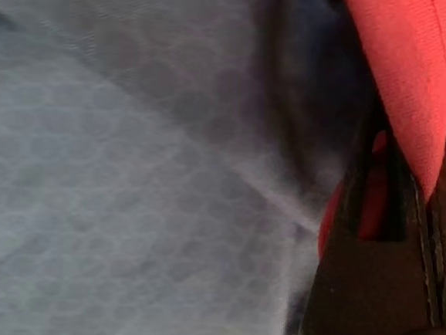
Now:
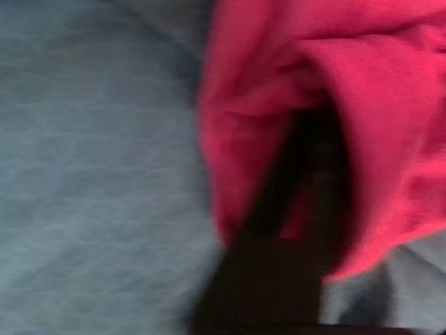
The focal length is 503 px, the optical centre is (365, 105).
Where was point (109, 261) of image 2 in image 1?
[70, 243]
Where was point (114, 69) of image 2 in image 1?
[58, 74]
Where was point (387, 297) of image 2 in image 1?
hidden
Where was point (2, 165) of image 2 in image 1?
out of view
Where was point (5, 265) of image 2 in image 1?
out of view
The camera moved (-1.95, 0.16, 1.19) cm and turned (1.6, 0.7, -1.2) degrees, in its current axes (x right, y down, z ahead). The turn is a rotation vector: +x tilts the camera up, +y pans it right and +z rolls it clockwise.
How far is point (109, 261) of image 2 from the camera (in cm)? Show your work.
In image 1: (70, 243)
Lens distortion: small
With the camera's turn undone = (70, 243) rotated by (-1.6, -0.7, 1.2) degrees = (56, 253)
Disparity in x = 56 − 109 = -53 px
Pixels from centre = 56 − 365 = -309 px
Depth = (focal length × move right − pixels from centre × move ahead) / disparity = (503 × (-1.95) − (-309) × 1.19) / (-53) = (-980.85 − (-367.71)) / (-53) = -613.14 / (-53) = 11.6 cm
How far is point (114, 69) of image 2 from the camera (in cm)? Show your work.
In image 1: (58, 74)
Lens distortion: small
With the camera's turn undone = (58, 74) rotated by (-1.6, -0.7, 1.2) degrees = (51, 81)
Disparity in x = 51 − 114 = -63 px
Pixels from centre = 51 − 365 = -314 px
Depth = (focal length × move right − pixels from centre × move ahead) / disparity = (503 × (-1.95) − (-314) × 1.19) / (-63) = (-980.85 − (-373.66)) / (-63) = -607.19 / (-63) = 9.6 cm
